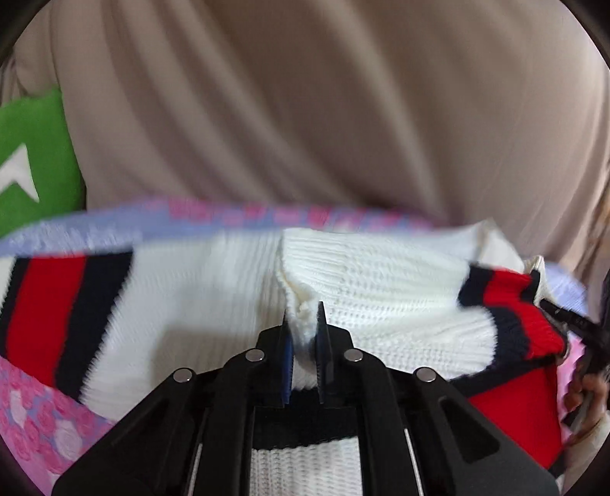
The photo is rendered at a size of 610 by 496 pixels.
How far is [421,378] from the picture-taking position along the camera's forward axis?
6.1 cm

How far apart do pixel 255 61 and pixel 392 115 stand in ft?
0.518

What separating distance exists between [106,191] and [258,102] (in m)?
0.261

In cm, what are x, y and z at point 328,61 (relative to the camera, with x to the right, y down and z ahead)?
(2.5, -18.7, 18.5)

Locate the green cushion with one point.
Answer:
(31,159)

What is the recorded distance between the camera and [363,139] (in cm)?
26.1

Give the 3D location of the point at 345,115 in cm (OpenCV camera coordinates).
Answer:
(4.7, -15.1, 23.9)

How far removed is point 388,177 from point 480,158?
0.135 m

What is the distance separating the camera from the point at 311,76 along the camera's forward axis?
0.671ft

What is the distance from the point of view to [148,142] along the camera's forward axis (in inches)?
9.51

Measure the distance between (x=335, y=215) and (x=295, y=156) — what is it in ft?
0.299

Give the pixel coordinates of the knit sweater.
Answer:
(382, 275)

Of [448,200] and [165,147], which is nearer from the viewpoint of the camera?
[165,147]

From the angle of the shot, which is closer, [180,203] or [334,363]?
[334,363]

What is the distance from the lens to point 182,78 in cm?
19.1

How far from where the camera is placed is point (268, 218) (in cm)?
27.4

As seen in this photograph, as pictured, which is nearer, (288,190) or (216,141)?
(216,141)

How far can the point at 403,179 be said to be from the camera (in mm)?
293

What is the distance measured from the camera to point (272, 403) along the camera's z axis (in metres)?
0.064
